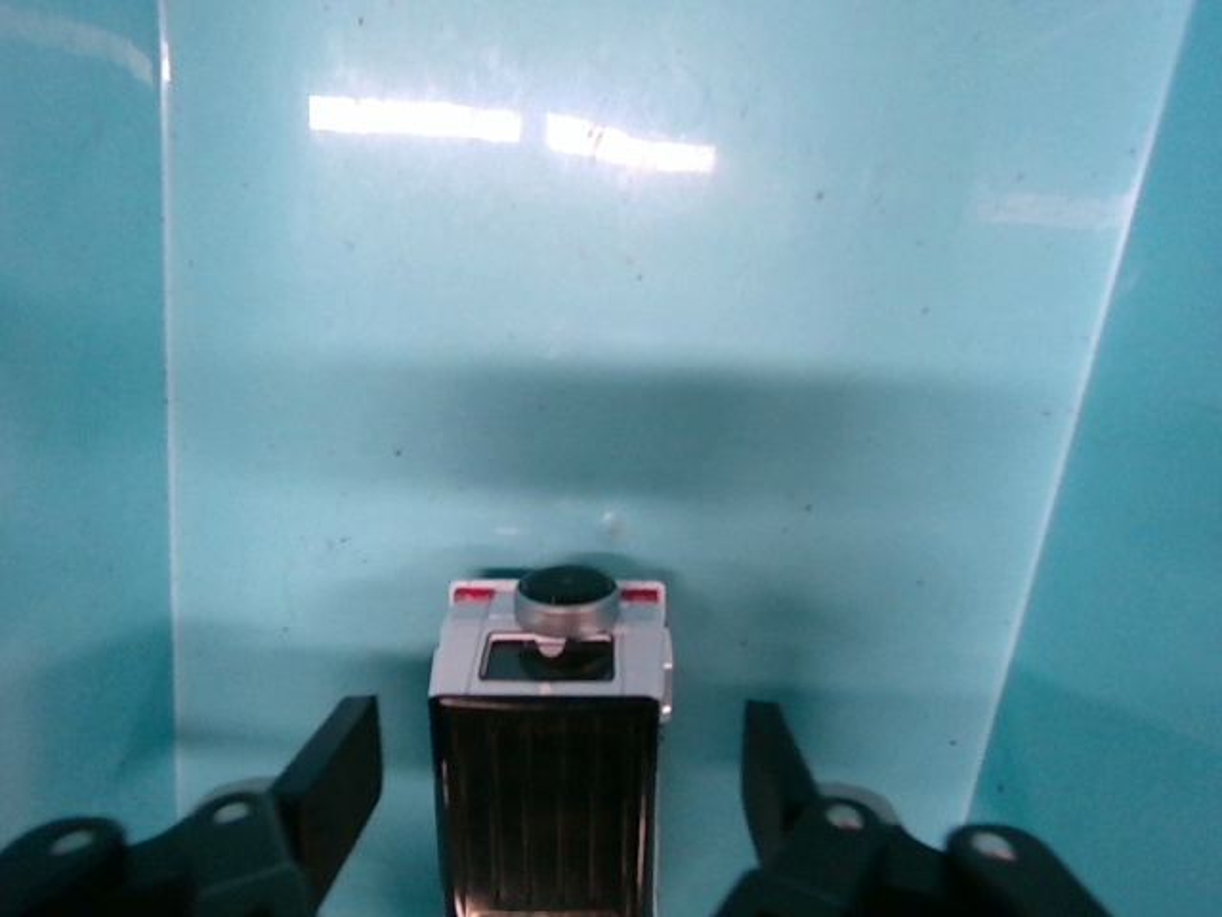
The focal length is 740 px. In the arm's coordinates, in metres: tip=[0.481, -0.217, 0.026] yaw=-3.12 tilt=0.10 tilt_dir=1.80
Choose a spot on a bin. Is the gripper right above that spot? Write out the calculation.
Bin: at (799, 314)
Going straight down, the gripper lands at: (567, 730)
Offset right in the picture ≈ 0.056 m
Offset up in the picture ≈ 0.090 m
Picture right, in the arm's axes = (cos(yaw), sin(yaw)) = (cos(-3.12), sin(-3.12)) = (-1.000, -0.022)
Picture up, in the arm's axes = (-sin(yaw), cos(yaw)) = (0.022, -1.000)
Move = offset right × picture right + offset up × picture up = 0.056 × (-1.000, -0.022) + 0.090 × (0.022, -1.000) = (-0.054, -0.091) m
Target = tip + move = (0.481, -0.217) + (-0.054, -0.091) = (0.427, -0.308) m
Length of the move = √((-0.054)² + (-0.091)²) = 0.106 m
Lined up (within 0.02 m)? 0.106 ≥ 0.02, so no
